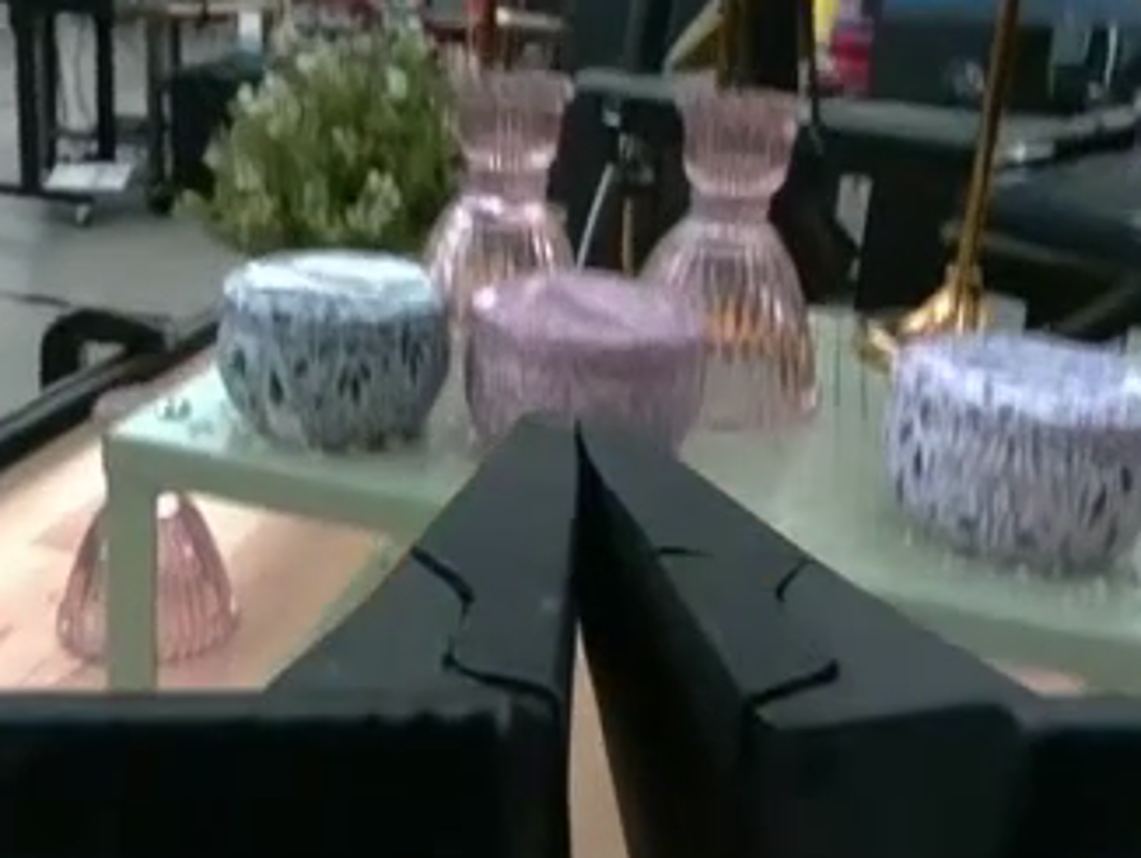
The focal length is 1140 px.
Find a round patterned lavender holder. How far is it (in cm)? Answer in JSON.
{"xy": [334, 351], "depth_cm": 31.4}
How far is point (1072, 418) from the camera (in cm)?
27.3
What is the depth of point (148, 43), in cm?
370.1
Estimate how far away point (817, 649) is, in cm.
6.2
